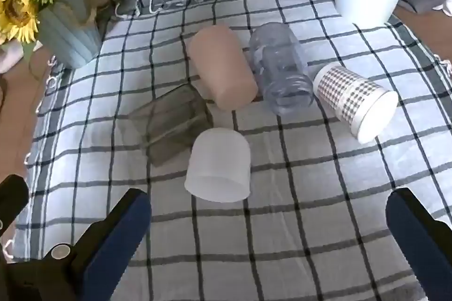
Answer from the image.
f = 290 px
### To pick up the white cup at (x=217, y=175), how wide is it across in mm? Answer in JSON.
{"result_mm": 64}

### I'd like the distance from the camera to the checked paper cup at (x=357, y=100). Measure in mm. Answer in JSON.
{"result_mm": 308}

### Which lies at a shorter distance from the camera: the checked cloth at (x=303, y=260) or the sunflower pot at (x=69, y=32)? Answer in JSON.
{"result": "checked cloth"}

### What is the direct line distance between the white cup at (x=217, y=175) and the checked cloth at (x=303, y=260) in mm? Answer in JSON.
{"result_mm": 125}

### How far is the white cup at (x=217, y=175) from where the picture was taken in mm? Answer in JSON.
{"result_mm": 267}

